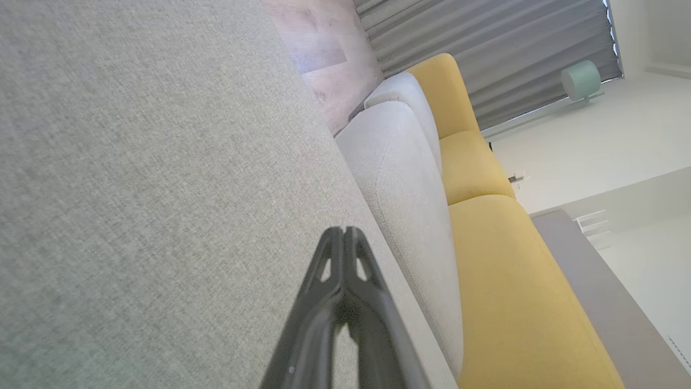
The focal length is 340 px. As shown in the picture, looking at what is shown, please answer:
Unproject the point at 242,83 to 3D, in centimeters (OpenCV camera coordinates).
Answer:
(-7.4, -7.9, 24.2)

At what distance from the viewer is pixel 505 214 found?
4.783ft

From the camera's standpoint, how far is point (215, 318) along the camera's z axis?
0.151 meters

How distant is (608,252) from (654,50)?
2.447m

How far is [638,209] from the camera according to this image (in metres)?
1.754

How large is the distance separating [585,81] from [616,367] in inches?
100.50

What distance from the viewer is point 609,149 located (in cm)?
212.2

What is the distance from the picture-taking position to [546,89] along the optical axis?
332.6 centimetres

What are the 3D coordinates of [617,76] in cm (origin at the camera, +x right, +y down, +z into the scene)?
(256.2, -110.9, 316.8)

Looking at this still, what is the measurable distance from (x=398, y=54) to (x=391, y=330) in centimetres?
369.8

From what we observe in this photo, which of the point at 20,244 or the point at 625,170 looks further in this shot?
the point at 625,170

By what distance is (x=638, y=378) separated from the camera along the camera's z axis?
3.069 feet

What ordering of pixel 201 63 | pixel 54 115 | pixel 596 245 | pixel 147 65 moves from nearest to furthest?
pixel 54 115
pixel 147 65
pixel 201 63
pixel 596 245

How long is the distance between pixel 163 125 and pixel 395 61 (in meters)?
3.600

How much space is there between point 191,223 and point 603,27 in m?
4.067

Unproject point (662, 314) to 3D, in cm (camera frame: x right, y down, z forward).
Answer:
(130.2, 49.2, 132.1)

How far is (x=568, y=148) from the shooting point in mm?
2375

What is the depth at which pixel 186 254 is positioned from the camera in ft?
0.490

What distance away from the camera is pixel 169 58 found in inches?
7.26

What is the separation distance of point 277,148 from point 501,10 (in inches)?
143.35

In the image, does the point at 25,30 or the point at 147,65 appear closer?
the point at 25,30

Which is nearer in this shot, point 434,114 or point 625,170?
point 625,170

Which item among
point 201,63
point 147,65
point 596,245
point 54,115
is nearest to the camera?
point 54,115
